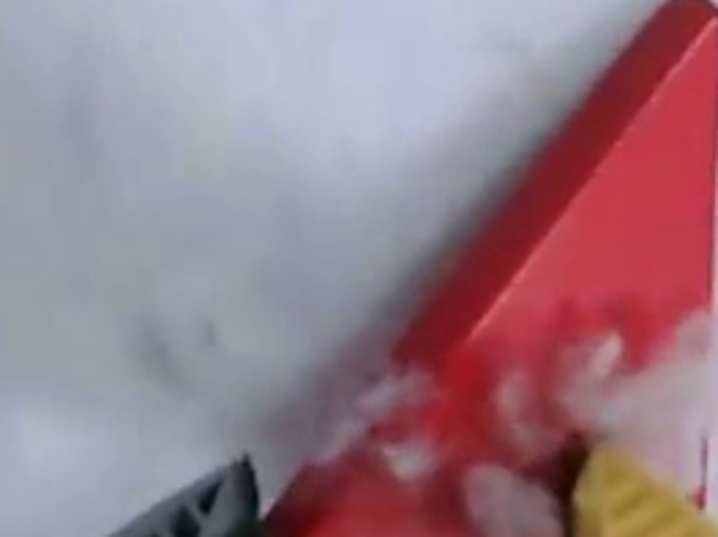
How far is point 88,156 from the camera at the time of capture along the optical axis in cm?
13.0

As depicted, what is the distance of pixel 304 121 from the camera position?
12.9 cm

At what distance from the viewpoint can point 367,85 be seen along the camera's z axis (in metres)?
0.127

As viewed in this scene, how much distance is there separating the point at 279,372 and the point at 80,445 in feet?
0.086

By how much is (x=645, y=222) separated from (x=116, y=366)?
6.2cm

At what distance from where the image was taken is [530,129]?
12.9cm

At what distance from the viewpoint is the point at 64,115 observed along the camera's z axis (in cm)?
12.8

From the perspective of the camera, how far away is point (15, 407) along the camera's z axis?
14.6 cm

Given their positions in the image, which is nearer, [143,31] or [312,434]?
[143,31]

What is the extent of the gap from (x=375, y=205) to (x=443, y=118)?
0.041 feet

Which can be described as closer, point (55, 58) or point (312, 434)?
point (55, 58)

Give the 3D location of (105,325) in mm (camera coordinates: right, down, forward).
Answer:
(-29, 6, 140)

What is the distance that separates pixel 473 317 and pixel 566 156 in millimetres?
19

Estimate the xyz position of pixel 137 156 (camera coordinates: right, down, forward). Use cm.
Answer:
(-2.3, -1.2, 13.0)

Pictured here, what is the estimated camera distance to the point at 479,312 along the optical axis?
0.128 metres

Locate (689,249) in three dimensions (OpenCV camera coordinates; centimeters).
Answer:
(3.5, -0.2, 13.1)

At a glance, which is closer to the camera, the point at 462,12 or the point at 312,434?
the point at 462,12

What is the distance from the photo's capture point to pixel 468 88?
0.127 metres

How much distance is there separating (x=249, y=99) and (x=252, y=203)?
12mm

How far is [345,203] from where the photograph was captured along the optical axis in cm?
13.3

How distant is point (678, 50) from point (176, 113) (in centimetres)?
5.1
